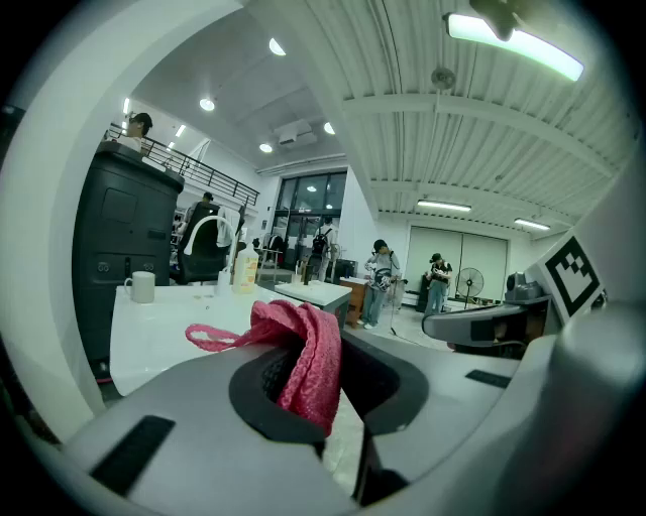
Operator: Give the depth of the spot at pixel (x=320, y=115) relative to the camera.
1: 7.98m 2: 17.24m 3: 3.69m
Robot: 3
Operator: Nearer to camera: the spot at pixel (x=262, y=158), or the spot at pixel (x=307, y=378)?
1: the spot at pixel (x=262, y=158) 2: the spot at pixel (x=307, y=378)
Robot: 2
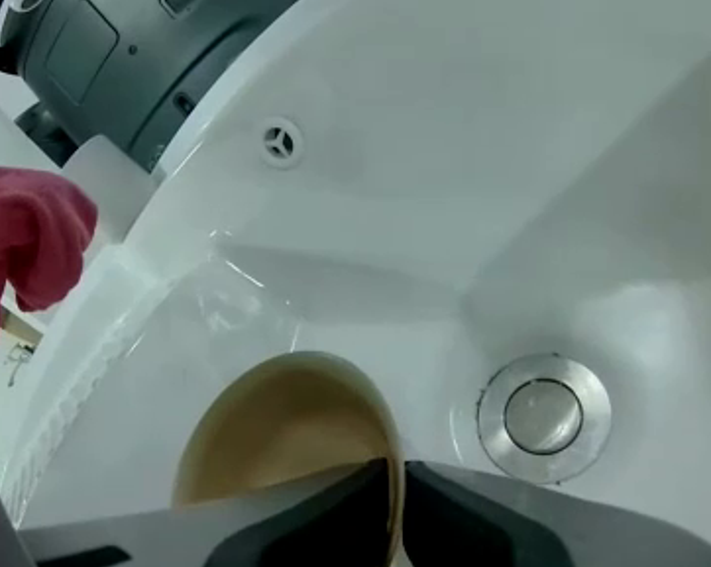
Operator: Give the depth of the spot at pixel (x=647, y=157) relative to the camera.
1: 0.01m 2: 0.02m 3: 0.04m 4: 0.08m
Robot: 4
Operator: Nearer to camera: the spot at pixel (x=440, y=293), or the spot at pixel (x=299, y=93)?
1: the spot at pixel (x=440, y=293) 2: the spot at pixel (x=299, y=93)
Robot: 2
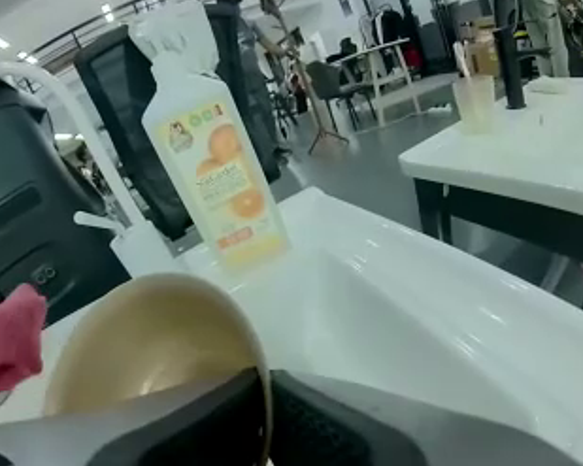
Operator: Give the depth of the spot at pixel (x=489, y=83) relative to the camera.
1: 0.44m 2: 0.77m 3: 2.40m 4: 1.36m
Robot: 1
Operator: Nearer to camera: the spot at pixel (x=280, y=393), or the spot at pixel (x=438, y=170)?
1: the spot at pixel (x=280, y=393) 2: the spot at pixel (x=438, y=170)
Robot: 1
